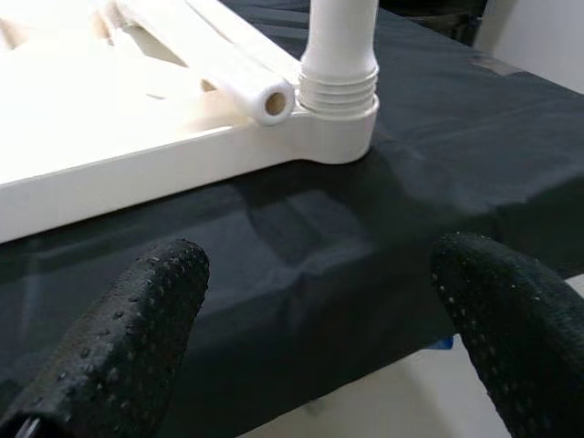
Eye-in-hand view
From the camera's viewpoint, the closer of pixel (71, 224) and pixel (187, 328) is pixel (187, 328).
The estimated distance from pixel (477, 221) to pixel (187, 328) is 180 mm.
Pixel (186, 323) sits 84 mm from the camera.
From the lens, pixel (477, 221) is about 208 mm away.
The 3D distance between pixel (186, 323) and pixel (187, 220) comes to 130 mm.
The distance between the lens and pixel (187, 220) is 207 mm.
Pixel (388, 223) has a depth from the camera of 205 mm.
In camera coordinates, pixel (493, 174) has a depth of 235 mm.
